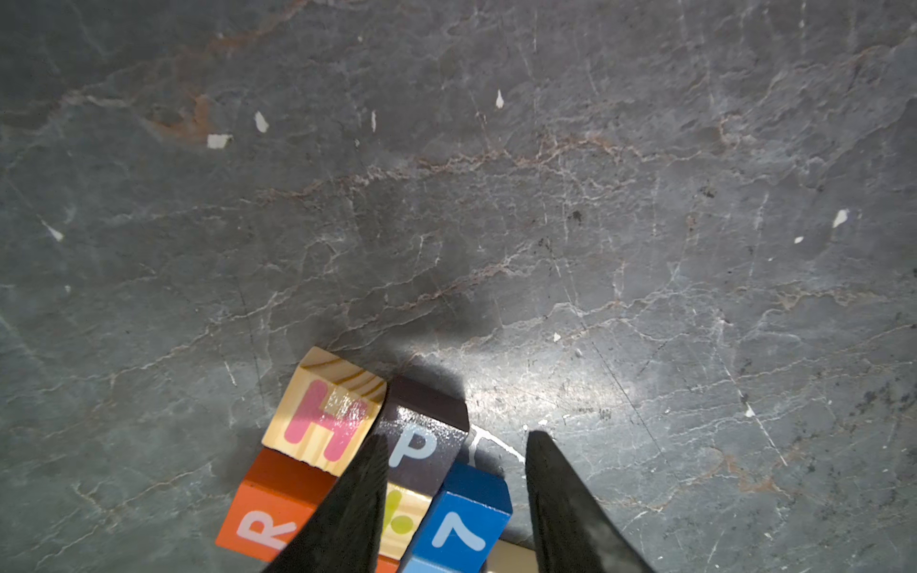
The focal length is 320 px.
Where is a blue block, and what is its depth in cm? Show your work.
Pixel: (469, 514)
Edge pixels: (429, 508), (494, 543)
Apparent size = sqrt((494 - 429)^2 + (543 - 508)^2) = 74 px
Real size ≈ 2.9 cm
Distance from the camera = focal length * real size / apparent size = 320 * 2.9 / 74 = 12.5 cm
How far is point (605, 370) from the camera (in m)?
0.125
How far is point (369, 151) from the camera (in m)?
0.100
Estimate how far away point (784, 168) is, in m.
0.112
